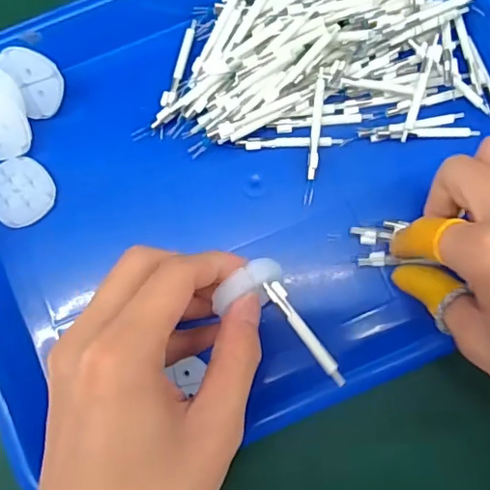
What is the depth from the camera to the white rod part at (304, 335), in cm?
24.0
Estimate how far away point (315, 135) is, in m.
0.29
